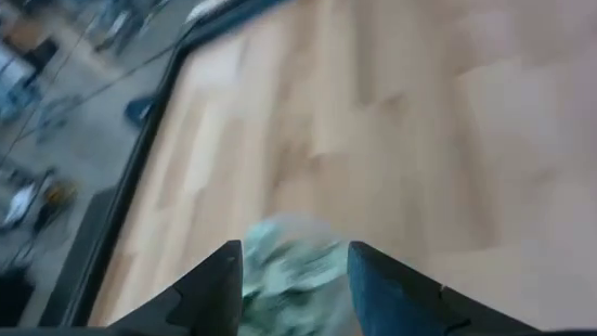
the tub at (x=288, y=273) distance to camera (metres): 0.216
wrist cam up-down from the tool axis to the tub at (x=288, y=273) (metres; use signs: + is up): -0.064
